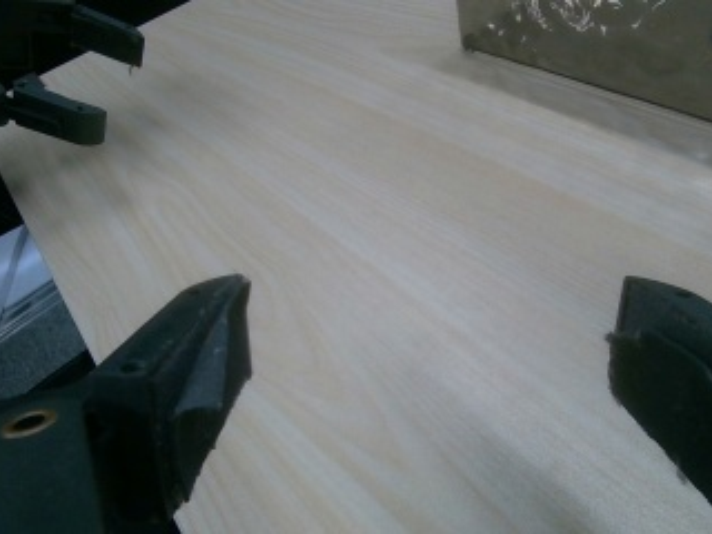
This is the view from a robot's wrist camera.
1. Looking from the camera, how much further away is pixel (570, 343) than pixel (675, 508), in cm? A rough figure will do.
about 4 cm
2. Estimate depth: pixel (392, 23). Measure in cm. A rough figure will do.
about 35 cm
3. Is pixel (592, 428) in front of pixel (470, 114), as seen from the camera?
yes
4. Estimate depth: pixel (483, 152). Measure in cm. A rough figure will do.
about 23 cm
5. What is the true 3D distance from pixel (675, 508) to pixel (570, 343), in cm? A rough figure will do.
about 5 cm
